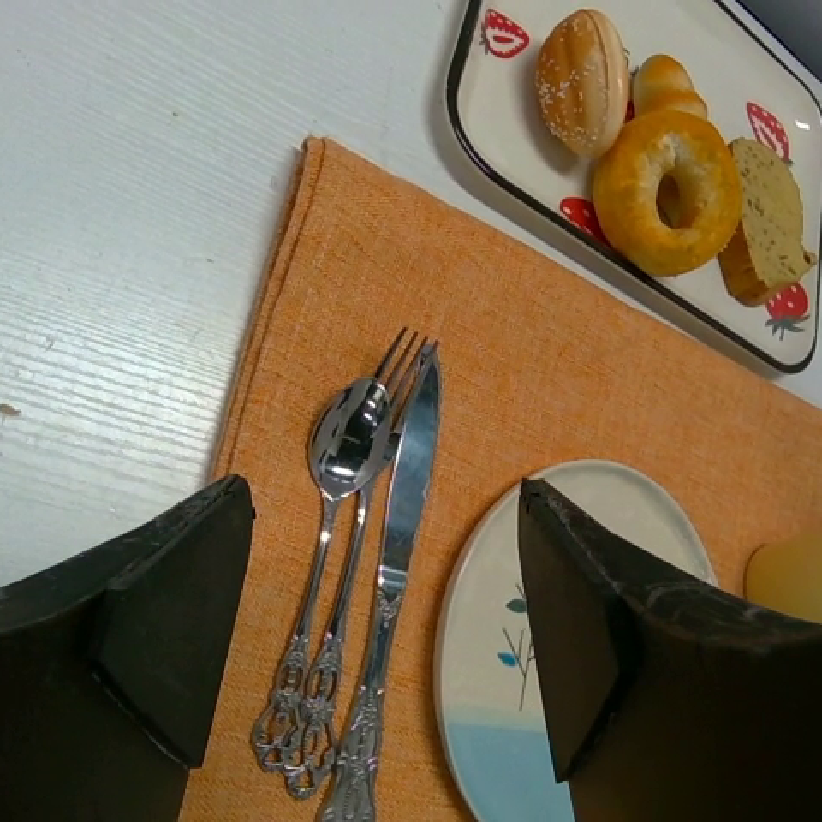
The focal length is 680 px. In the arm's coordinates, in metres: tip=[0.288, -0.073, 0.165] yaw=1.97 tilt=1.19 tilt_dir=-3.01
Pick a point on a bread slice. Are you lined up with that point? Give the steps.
Bread slice: pixel (764, 257)
Where the gripper would land, going straight down: (196, 525)
Error right in the picture: about 0.375 m
Error up in the picture: about 0.201 m
Picture right, in the arm's axes = (cos(yaw), sin(yaw)) = (cos(1.97), sin(1.97)) = (-0.389, 0.921)
Picture up, in the arm's axes = (-sin(yaw), cos(yaw)) = (-0.921, -0.389)
Move = error right * picture right + error up * picture up = 0.375 * (-0.389, 0.921) + 0.201 * (-0.921, -0.389) = (-0.331, 0.267) m
New position = tip + move = (0.288, -0.073) + (-0.331, 0.267) = (-0.043, 0.194) m
Distance to move = sqrt((-0.331)^2 + 0.267^2) = 0.425 m
Lined up (within 0.02 m)? 0.425 >= 0.02, so no
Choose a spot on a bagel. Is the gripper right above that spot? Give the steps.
Bagel: pixel (665, 144)
Where the gripper would land, going straight down: (196, 525)
Error right in the picture: about 0.241 m
Error up in the picture: about 0.229 m
Picture right, in the arm's axes = (cos(yaw), sin(yaw)) = (cos(1.97), sin(1.97)) = (-0.389, 0.921)
Picture up, in the arm's axes = (-sin(yaw), cos(yaw)) = (-0.921, -0.389)
Move = error right * picture right + error up * picture up = 0.241 * (-0.389, 0.921) + 0.229 * (-0.921, -0.389) = (-0.305, 0.133) m
New position = tip + move = (0.288, -0.073) + (-0.305, 0.133) = (-0.017, 0.060) m
Distance to move = sqrt((-0.305)^2 + 0.133^2) = 0.333 m
Lined up (within 0.02 m)? 0.333 >= 0.02, so no
